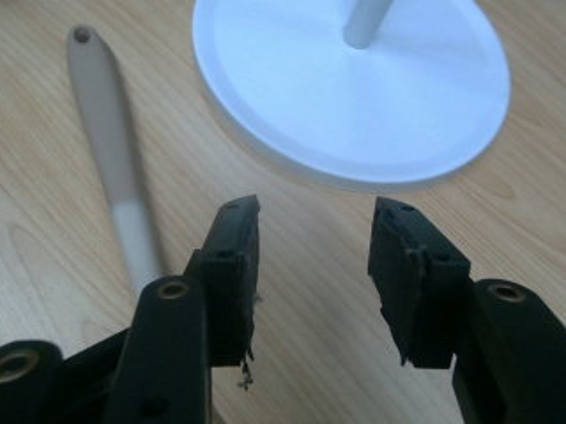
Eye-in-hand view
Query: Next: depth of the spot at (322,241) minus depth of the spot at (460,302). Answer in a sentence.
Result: The range offset of the spot at (322,241) beyond the spot at (460,302) is 12.7 centimeters.
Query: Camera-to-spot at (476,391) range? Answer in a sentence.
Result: The spot at (476,391) has a depth from the camera of 6.7 centimeters.
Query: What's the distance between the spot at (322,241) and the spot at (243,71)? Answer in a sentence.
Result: In the real scene, the spot at (322,241) and the spot at (243,71) are separated by 10.9 centimeters, point to point.
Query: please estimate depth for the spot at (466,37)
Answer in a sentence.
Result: Relative to the camera, the spot at (466,37) sits at a depth of 26.6 centimeters.
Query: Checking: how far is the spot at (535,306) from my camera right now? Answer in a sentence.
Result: Seen from the camera, the spot at (535,306) lies at a depth of 6.7 centimeters.
